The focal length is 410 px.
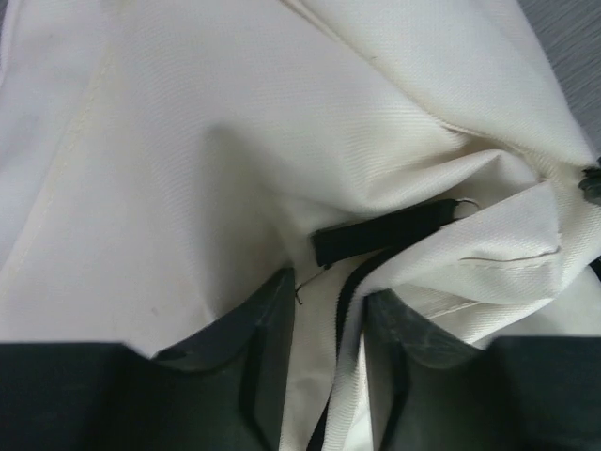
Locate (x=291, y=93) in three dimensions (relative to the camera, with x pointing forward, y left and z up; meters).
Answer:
(0.116, 0.002, 0.038)

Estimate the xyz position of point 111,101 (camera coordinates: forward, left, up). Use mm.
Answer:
(160, 72, 47)

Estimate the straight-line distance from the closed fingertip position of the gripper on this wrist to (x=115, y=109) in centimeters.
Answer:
10.2

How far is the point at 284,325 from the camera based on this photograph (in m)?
0.114

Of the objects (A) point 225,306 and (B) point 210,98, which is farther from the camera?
(A) point 225,306

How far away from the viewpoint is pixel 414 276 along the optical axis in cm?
11.8

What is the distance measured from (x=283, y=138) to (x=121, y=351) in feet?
0.304

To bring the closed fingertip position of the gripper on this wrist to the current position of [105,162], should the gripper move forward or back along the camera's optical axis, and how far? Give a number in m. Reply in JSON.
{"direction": "forward", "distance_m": 0.022}

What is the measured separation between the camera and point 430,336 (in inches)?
3.23

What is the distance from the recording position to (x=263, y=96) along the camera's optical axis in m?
0.119

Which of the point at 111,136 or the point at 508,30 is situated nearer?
the point at 508,30

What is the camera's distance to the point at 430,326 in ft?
0.292

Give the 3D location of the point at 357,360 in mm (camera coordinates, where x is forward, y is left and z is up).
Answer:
(131, -19, -44)

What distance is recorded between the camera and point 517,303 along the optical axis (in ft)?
0.408

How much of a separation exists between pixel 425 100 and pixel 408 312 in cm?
5.9

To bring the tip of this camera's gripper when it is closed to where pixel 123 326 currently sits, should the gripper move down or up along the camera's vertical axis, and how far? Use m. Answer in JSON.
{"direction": "down", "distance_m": 0.028}

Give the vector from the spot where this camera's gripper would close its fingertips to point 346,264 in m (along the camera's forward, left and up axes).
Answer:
(-0.007, -0.008, 0.005)

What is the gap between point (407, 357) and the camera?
0.226 feet

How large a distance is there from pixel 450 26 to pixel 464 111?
0.91 inches

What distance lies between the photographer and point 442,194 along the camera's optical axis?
126 millimetres

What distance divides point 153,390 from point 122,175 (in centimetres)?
14.8

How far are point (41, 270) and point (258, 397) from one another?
16.8cm

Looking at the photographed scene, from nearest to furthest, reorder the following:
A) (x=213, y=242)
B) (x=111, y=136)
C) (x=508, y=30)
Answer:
1. (x=508, y=30)
2. (x=213, y=242)
3. (x=111, y=136)

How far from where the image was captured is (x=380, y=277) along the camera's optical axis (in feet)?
0.388

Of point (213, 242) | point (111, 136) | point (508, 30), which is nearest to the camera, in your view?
point (508, 30)

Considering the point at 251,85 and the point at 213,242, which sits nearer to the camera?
the point at 251,85
